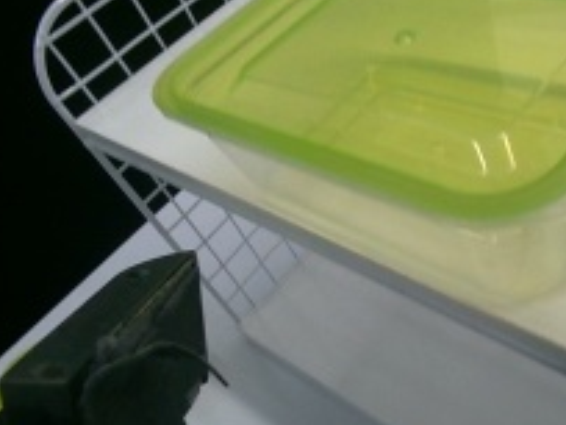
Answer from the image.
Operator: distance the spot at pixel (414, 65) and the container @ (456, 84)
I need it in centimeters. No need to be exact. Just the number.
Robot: 2
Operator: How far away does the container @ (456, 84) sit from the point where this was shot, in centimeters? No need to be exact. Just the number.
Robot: 17
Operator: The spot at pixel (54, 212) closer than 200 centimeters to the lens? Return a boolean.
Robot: True
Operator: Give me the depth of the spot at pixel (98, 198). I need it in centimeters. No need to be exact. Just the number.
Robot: 120
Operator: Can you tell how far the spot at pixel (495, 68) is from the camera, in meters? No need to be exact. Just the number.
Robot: 0.16
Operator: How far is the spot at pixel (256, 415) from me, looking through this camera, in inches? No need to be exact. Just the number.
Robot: 16
